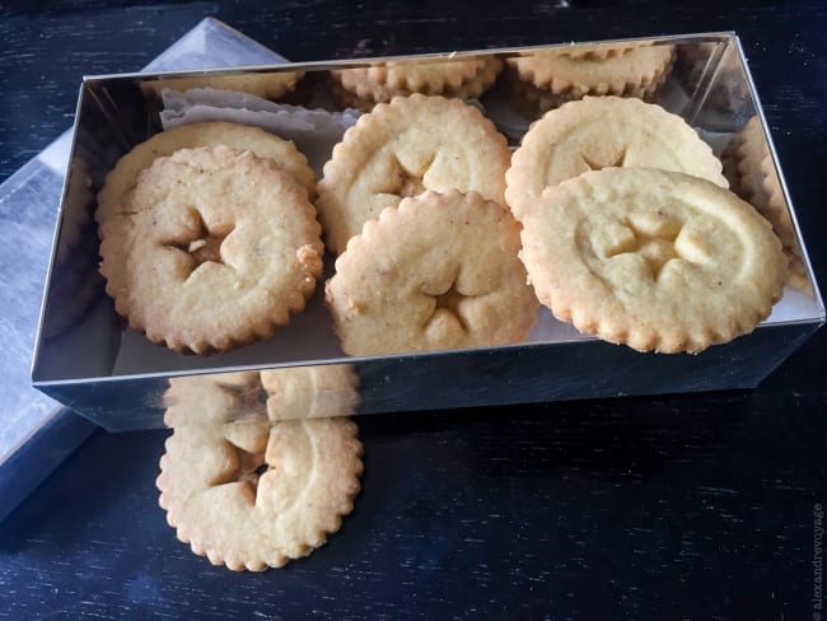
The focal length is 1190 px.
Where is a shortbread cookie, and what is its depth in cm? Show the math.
Location: (652, 260)
Endpoints: (522, 234), (781, 283)
Size in pixels = √((781 − 522)² + (283 − 234)²) = 264 px
Actual size ≈ 6.6 cm
Depth = focal length × actual size ÷ size in pixels = 1190 × 6.6 ÷ 264 = 29.8 cm
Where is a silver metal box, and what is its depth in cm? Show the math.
Location: (388, 383)
Endpoints: (45, 300), (808, 262)
Size in pixels = √((808 − 45)² + (300 − 262)²) = 764 px
Actual size ≈ 20.5 cm
Depth = focal length × actual size ÷ size in pixels = 1190 × 20.5 ÷ 764 = 31.9 cm
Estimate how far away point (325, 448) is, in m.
0.320
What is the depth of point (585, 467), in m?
0.326
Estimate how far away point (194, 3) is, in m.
0.415
